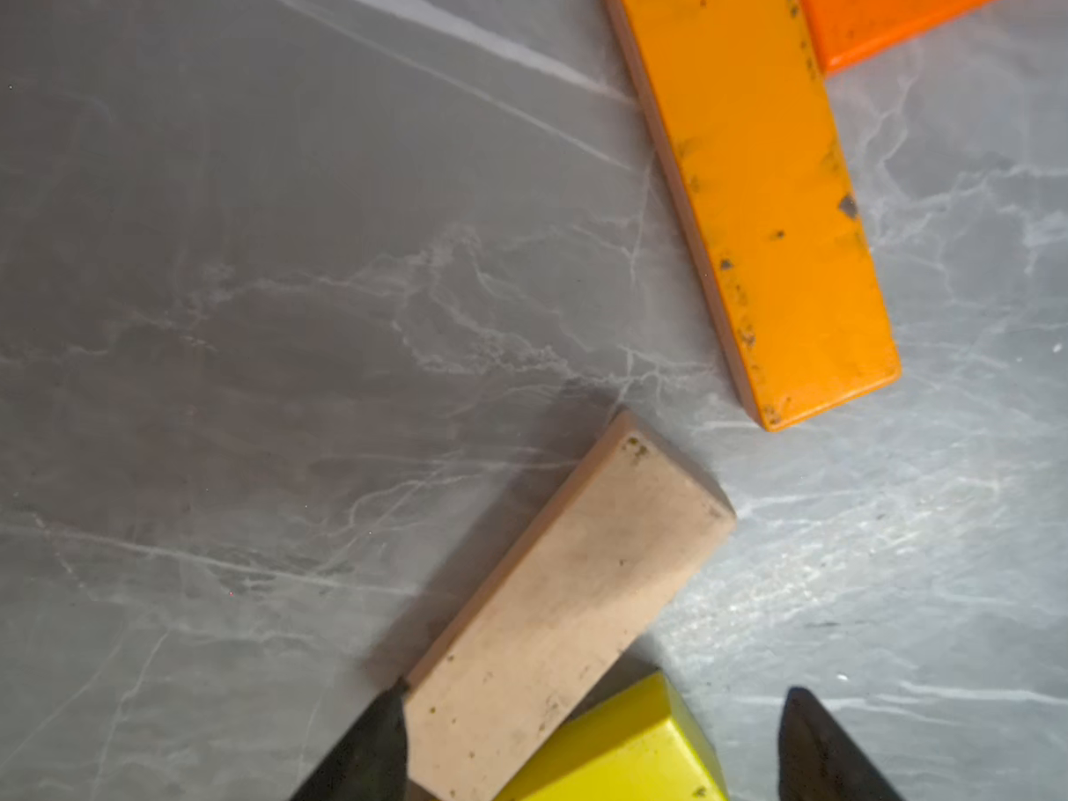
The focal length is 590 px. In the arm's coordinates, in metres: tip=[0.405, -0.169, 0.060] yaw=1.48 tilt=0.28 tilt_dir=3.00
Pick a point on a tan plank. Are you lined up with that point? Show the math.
Tan plank: at (636, 519)
Spot straight below the gripper: (595, 622)
Offset right in the image ≈ 0.008 m
Offset up in the image ≈ 0.022 m
Image right, in the arm's axes = (cos(yaw), sin(yaw)) = (cos(1.48), sin(1.48)) = (0.091, 0.996)
Image up, in the arm's axes = (-sin(yaw), cos(yaw)) = (-0.996, 0.091)
Move = offset right × image right + offset up × image up = 0.008 × (0.091, 0.996) + 0.022 × (-0.996, 0.091) = (-0.021, 0.010) m
Goal = tip + move = (0.405, -0.169) + (-0.021, 0.010) = (0.384, -0.159) m
Distance to move = √((-0.021)² + 0.010²) = 0.023 m
Lined up (within 0.02 m)? 0.023 ≥ 0.02, so no
